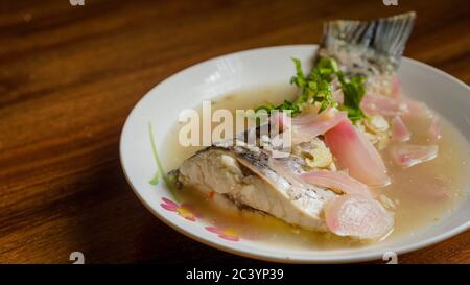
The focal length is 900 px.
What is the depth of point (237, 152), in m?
0.478
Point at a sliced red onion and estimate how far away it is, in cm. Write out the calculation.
Location: (336, 182)
Opposite edges: (301, 174), (370, 191)
Size in pixels = sqrt((370 - 301)**2 + (191 - 174)**2) = 71 px
True size ~ 3.8 cm
Distance from the camera = focal length * true size / size in pixels = 900 * 3.8 / 71 = 48.2 cm
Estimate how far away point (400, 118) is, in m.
0.572
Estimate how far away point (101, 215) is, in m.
0.512
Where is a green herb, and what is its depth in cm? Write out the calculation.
Location: (323, 90)
Opposite edges: (256, 109), (363, 89)
Size in pixels = sqrt((363 - 256)**2 + (109 - 89)**2) = 109 px
True size ~ 6.8 cm
Distance from the camera = focal length * true size / size in pixels = 900 * 6.8 / 109 = 56.1 cm
